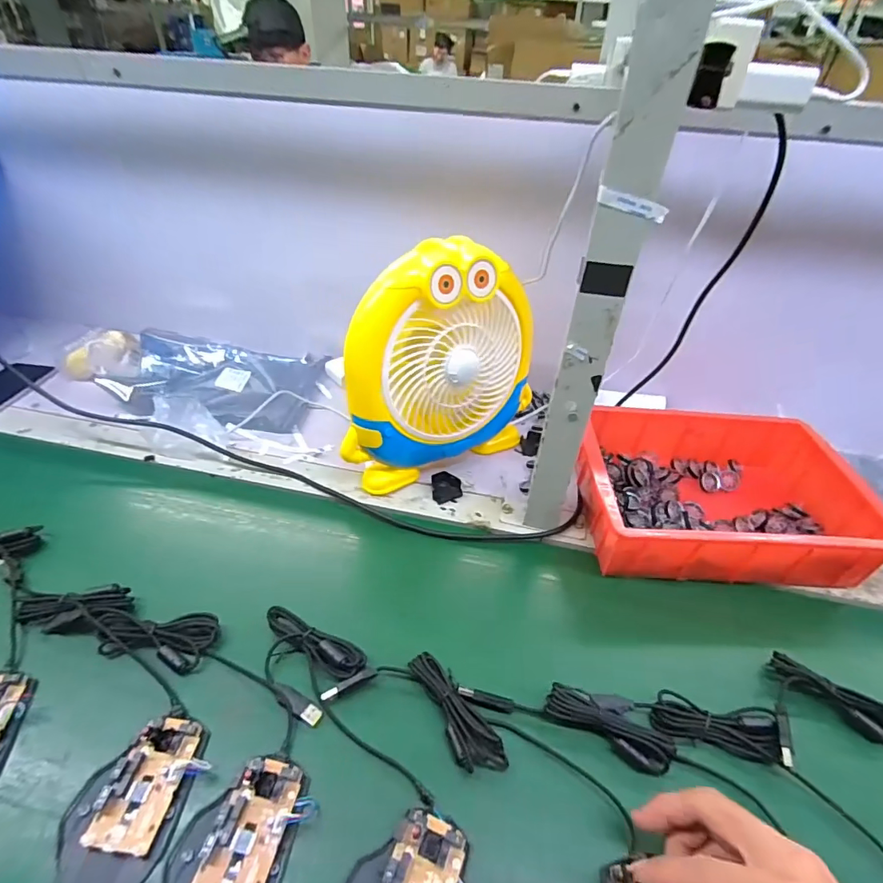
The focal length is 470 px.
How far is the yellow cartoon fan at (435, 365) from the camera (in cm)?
55.2
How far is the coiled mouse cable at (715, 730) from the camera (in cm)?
38.9
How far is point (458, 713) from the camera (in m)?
0.380
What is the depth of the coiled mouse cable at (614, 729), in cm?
38.8
